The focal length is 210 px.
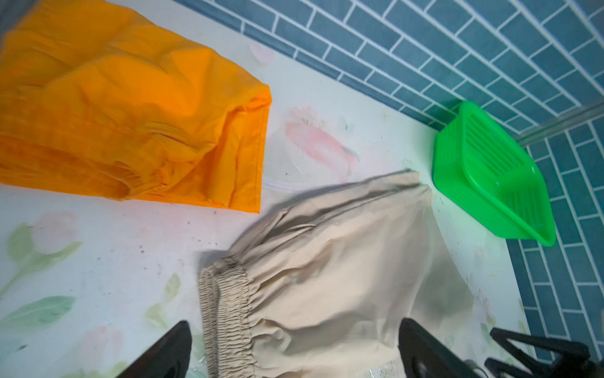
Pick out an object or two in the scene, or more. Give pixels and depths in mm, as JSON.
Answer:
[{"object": "green perforated basket", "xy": [490, 183], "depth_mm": 707}]

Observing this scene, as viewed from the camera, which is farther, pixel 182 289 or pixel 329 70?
pixel 329 70

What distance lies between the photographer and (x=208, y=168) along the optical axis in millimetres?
309

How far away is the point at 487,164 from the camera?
702mm

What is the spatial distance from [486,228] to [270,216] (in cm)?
68.0

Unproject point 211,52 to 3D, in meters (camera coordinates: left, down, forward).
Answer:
(0.129, -0.218, 0.327)

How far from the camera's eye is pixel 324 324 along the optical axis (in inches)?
12.44

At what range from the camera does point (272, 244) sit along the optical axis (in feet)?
1.036

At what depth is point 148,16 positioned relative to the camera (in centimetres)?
35.5

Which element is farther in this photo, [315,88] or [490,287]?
[490,287]

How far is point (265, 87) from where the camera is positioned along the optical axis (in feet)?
1.182

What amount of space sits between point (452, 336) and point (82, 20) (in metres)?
0.822

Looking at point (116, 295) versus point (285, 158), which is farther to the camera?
point (285, 158)

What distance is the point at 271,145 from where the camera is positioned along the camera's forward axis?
1.276ft

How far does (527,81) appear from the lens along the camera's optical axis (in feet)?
1.753

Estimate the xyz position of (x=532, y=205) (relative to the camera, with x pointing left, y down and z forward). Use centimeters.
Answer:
(-69.9, 0.3, 62.2)

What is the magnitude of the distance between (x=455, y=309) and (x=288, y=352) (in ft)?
1.440

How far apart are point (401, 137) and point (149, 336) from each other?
0.648 metres
